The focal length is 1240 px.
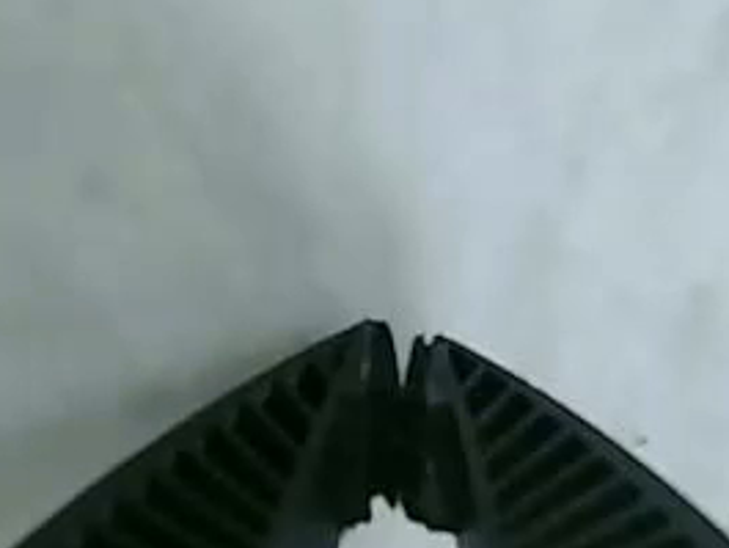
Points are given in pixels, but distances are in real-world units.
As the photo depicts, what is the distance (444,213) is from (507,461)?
0.113 ft

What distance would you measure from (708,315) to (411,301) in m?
0.034

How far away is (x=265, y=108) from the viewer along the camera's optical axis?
12.5cm

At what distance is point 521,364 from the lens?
0.135m

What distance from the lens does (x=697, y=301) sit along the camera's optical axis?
0.137 metres

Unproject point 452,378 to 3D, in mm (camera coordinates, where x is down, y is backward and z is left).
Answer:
(9, -114, -8)

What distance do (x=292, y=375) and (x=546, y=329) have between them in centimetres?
3.3

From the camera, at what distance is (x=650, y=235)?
0.440 ft

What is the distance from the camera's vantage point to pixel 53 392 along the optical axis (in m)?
0.127

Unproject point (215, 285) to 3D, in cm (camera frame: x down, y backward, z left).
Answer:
(0.1, -12.8, 1.5)

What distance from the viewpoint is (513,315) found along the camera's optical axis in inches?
5.26

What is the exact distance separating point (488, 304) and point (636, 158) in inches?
0.89

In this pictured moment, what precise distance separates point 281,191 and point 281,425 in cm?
2.6

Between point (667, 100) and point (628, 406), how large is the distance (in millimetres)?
34

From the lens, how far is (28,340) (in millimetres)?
126

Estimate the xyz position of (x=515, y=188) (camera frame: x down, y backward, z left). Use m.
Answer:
(-0.009, -0.131, -0.016)

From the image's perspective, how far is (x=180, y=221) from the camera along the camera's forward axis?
0.410 feet

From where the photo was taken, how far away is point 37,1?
0.394ft
